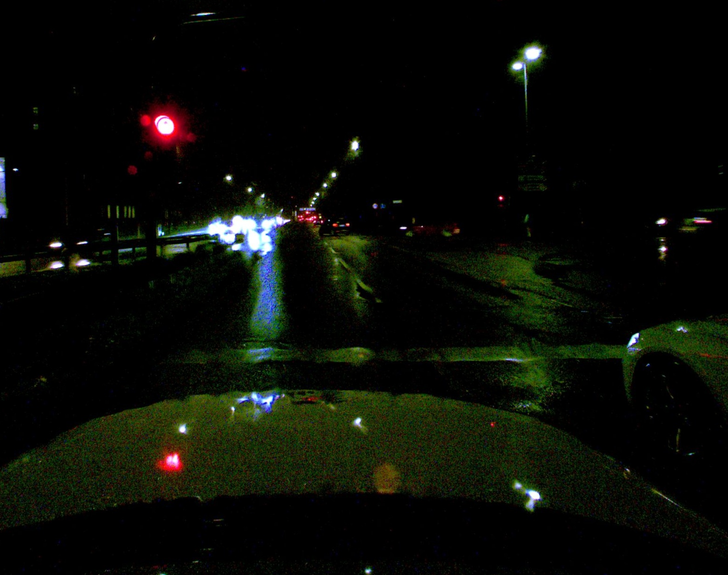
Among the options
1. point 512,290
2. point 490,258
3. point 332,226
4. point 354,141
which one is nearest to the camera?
point 512,290

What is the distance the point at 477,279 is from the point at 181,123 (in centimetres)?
758

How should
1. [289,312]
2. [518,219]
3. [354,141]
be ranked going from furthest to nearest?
1. [354,141]
2. [518,219]
3. [289,312]

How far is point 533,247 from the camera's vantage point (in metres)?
20.8

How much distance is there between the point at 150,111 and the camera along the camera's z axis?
7997 millimetres

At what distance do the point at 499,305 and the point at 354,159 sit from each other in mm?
61177

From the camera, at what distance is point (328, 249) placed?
2102 cm

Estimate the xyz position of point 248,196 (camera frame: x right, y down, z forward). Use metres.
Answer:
(-10.58, -8.13, 40.31)

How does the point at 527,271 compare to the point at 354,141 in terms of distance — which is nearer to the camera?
the point at 527,271

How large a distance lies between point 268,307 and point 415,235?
2602cm

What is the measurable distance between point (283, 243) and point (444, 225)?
1581 centimetres

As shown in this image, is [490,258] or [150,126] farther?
[490,258]

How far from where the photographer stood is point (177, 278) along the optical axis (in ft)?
32.0

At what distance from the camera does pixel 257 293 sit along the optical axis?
31.2ft

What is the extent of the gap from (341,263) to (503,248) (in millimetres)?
8684

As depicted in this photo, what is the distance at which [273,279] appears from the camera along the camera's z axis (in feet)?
38.2

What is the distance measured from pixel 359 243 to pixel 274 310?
58.7 feet

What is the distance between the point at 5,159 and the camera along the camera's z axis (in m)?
37.0

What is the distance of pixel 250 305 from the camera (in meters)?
8.24

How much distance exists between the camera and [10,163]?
37171 millimetres

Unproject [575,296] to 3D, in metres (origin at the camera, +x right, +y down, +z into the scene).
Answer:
(3.92, 0.12, 9.32)

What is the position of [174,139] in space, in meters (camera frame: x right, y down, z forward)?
(-3.65, -2.79, 8.12)

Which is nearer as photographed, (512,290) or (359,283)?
(512,290)
